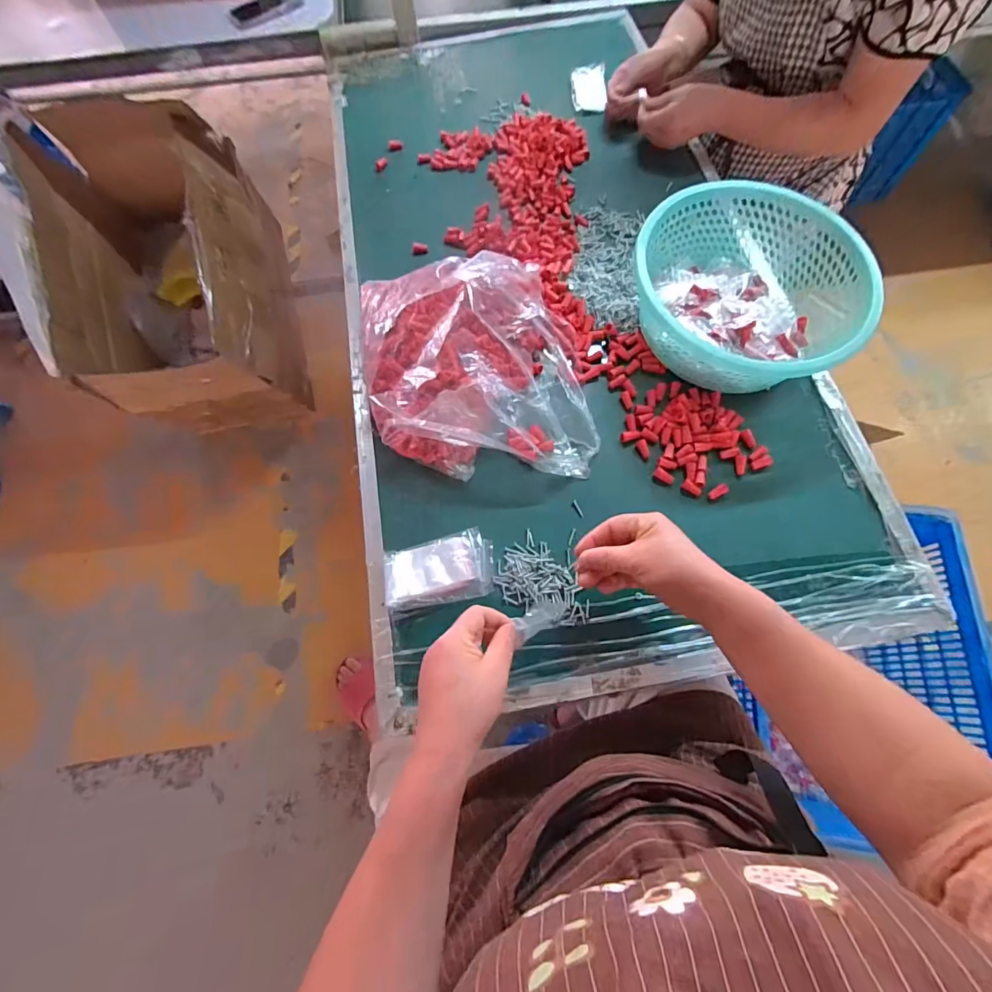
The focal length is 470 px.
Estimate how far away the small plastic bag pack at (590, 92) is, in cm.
83.9
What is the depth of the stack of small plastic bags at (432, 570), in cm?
52.4
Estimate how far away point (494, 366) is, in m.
0.538
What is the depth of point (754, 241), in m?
0.533
